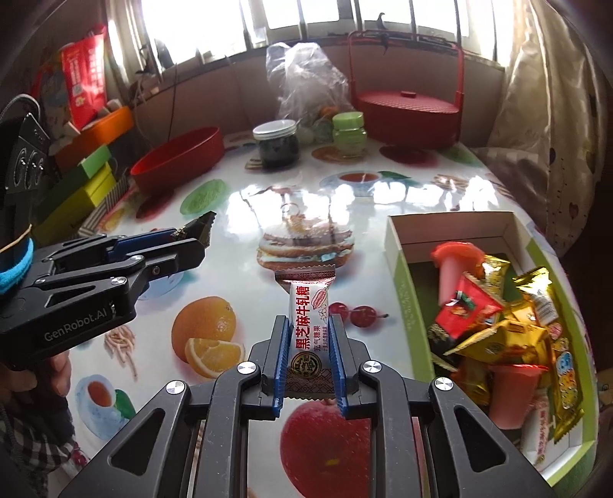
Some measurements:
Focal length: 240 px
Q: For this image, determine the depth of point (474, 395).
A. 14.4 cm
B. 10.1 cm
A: B. 10.1 cm
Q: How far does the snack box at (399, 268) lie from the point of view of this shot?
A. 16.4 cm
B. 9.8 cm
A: A. 16.4 cm
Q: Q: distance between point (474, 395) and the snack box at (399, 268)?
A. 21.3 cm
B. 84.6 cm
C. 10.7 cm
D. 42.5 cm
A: C. 10.7 cm
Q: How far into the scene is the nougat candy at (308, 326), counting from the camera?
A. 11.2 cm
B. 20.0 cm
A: A. 11.2 cm
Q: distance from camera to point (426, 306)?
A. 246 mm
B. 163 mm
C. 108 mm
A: B. 163 mm
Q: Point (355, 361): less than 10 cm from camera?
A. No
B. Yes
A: B. Yes
